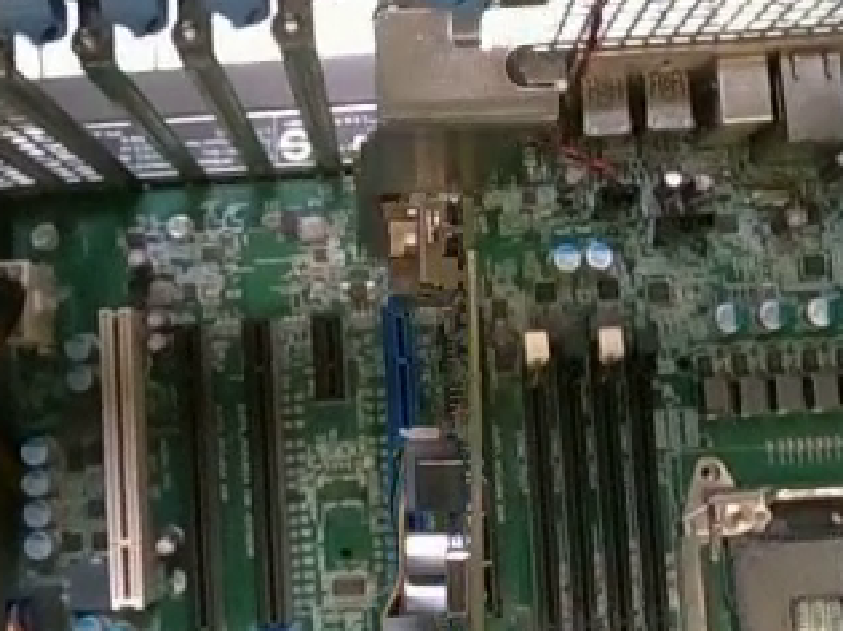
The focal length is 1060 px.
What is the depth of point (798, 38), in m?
0.280
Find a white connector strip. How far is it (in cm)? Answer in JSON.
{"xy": [124, 455], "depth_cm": 30.4}
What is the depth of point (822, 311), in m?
0.302
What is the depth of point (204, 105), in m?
0.247
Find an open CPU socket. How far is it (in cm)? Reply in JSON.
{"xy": [817, 629], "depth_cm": 30.0}
